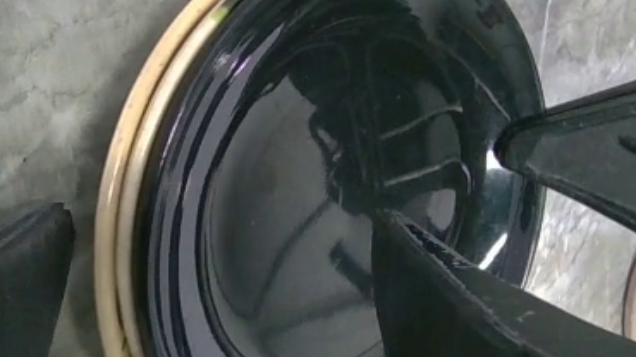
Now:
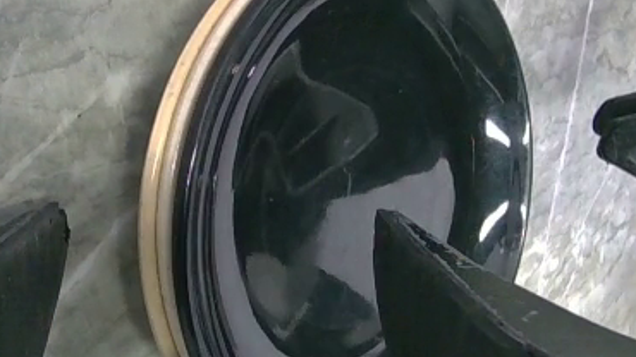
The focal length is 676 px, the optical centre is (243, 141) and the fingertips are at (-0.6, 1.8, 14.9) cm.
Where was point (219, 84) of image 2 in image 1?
[184, 115]
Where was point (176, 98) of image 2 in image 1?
[133, 131]
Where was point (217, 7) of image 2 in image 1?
[173, 34]
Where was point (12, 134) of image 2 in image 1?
out of view
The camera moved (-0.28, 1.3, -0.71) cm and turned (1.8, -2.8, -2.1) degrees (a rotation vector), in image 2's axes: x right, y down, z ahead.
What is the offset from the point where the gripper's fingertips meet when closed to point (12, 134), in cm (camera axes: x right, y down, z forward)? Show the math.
Match in image 1: out of view, so can't triangulate
Depth by eye: about 14.6 cm
Right of the camera = (x - centre x) * depth / focal length = (12 - 243) * 14.6 / 676 = -5.0 cm
Down from the camera = (y - centre y) * depth / focal length = (134 - 141) * 14.6 / 676 = -0.2 cm
Offset = (right, down, depth) - fingertips = (-5.0, -0.2, 14.6) - (-0.6, 1.8, 14.9) = (-4.4, -2.0, -0.3) cm
Is that point where the fingertips would close? maybe
